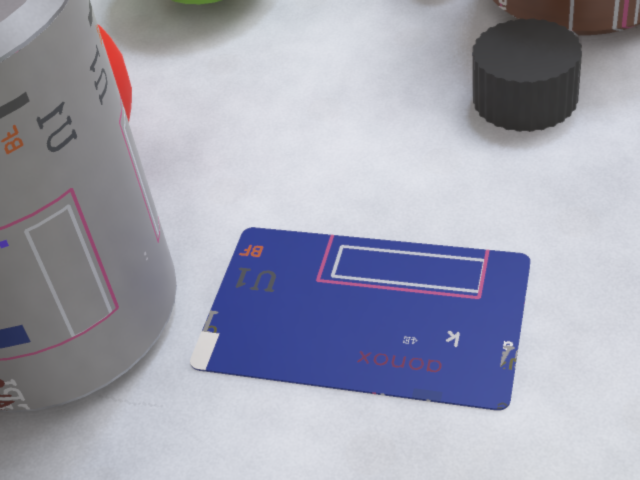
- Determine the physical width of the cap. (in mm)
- about 33 mm
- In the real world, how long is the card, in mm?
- about 86 mm
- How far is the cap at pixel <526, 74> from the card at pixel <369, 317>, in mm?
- about 95 mm
